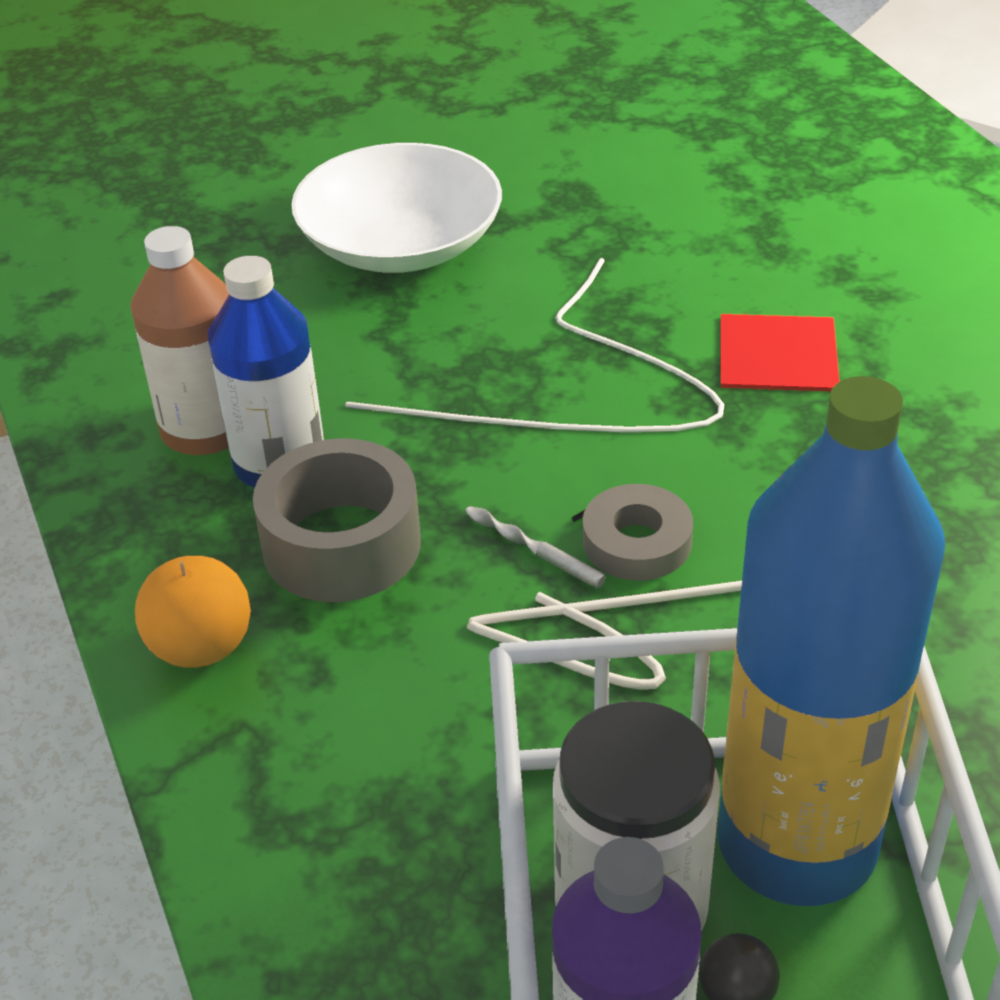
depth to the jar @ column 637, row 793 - 0.76 m
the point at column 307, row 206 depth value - 1.32 m
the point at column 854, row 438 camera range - 0.67 m
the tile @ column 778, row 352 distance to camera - 1.20 m
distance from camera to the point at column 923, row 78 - 1.99 m
